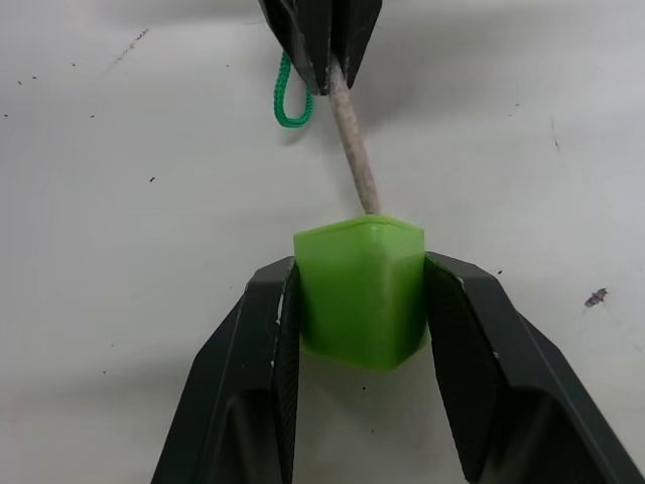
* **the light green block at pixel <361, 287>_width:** 0.027 m
